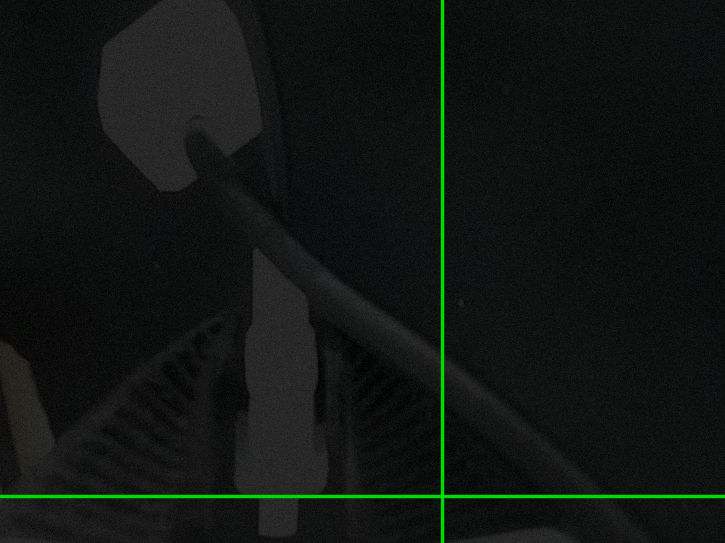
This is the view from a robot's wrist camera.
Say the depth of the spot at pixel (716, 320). It's roughly 0.227 m from the lens.
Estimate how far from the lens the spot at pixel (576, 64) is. Approximately 0.209 m.
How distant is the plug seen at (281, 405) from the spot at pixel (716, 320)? About 0.164 m apart.
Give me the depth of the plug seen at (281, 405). The plug seen at (281, 405) sits about 0.119 m away.
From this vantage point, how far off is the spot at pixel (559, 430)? Approximately 0.240 m.
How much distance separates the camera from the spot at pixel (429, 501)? 0.089 m from the camera.
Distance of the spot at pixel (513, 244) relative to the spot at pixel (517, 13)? Straight line: 0.069 m.
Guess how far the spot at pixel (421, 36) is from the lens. Looks like 0.209 m.
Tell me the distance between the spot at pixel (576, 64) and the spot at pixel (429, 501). They're about 0.159 m apart.
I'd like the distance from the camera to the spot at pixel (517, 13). Looks like 0.206 m.
